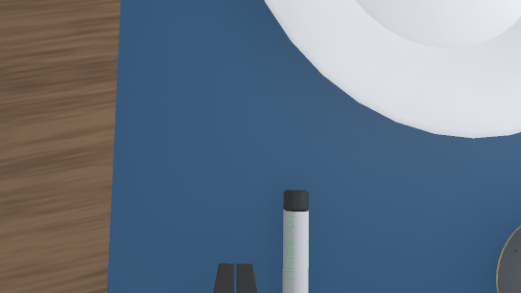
Which way to the marker at (295, 272) from the tool tip, left or right?
1. left
2. right
2
If the hand keeps moving straight where it points, how far until the fingertips are level with the marker at (295, 272)?
0.7 inches
